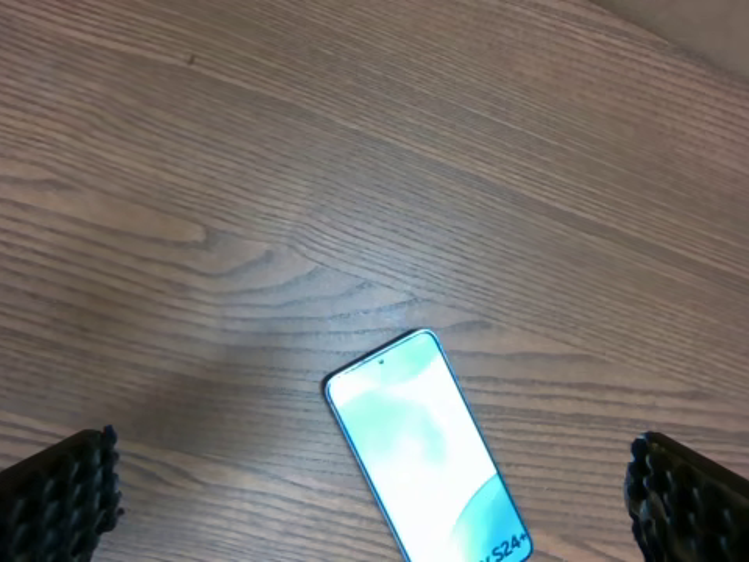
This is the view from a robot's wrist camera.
- the phone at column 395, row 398 L/R of the fingertips: right
- the phone along-axis offset from the fingertips: 7 inches
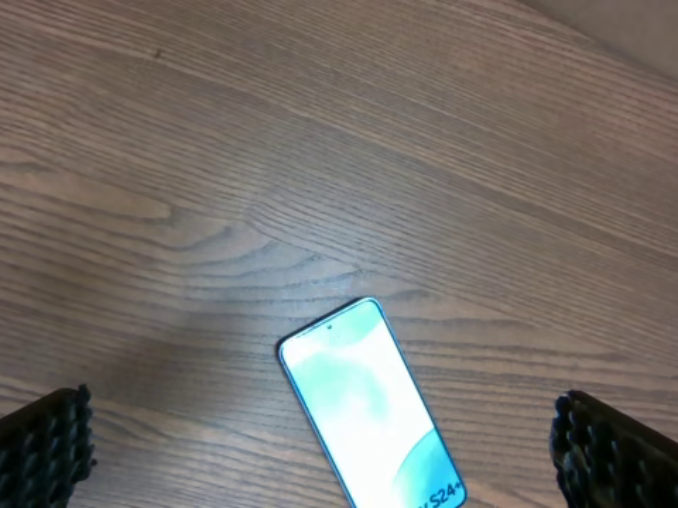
- the phone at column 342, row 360 L/R of the fingertips: right
- the phone along-axis offset from the fingertips: 7 inches
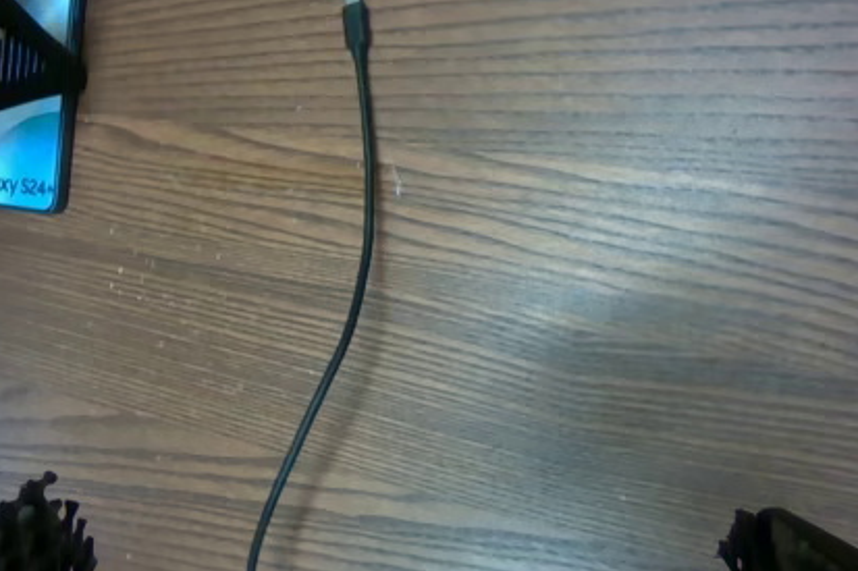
- the phone L/R of the fingertips: left
- the phone along-axis offset from the fingertips: 12 inches
